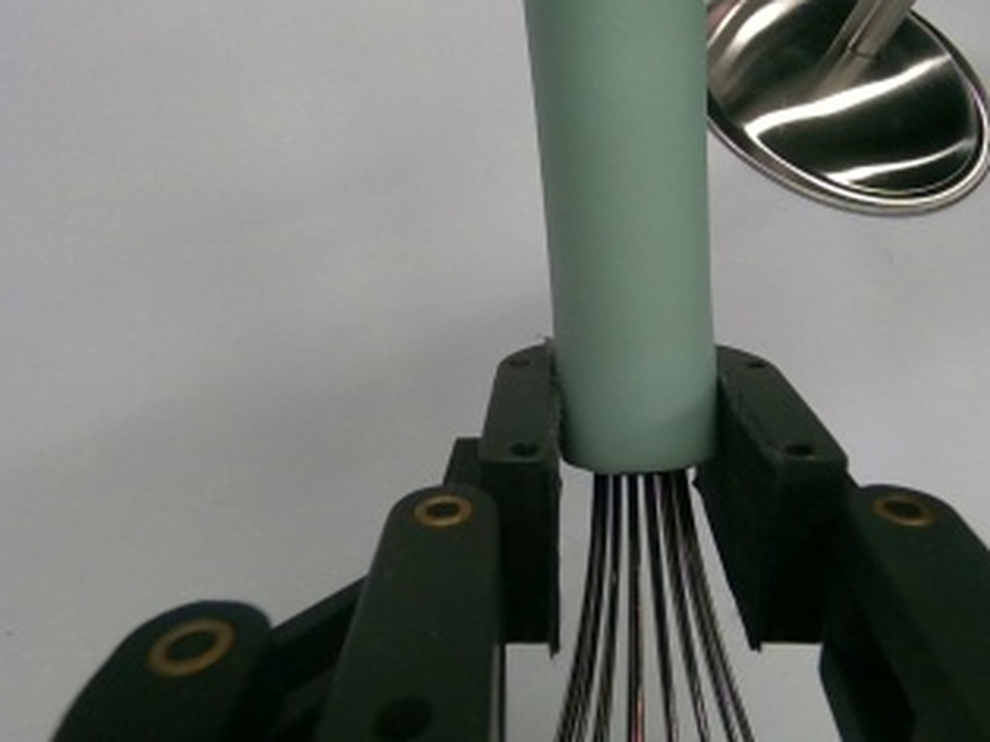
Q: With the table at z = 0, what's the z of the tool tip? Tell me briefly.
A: The fingertips are 9cm off the table.
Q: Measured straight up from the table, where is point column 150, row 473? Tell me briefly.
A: Point column 150, row 473 is 0cm above the table.
